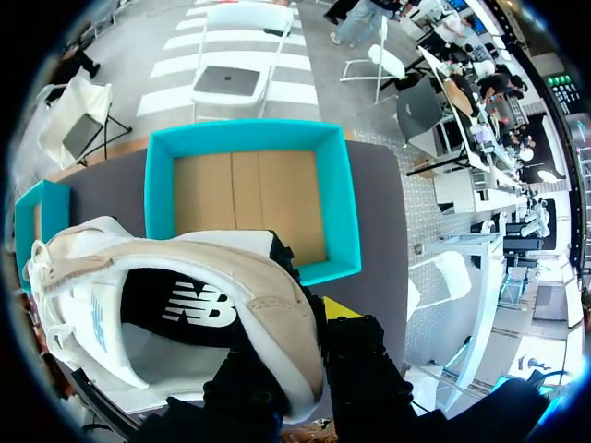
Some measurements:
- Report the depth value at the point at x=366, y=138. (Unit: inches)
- 60.2 inches.
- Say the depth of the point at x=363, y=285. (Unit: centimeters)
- 53.3 centimeters.
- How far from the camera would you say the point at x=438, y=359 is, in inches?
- 78.6 inches.
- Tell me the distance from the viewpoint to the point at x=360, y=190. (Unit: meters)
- 0.540 meters.
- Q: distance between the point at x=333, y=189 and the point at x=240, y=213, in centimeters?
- 21.3 centimeters.
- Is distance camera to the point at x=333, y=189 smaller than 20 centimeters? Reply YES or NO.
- NO.
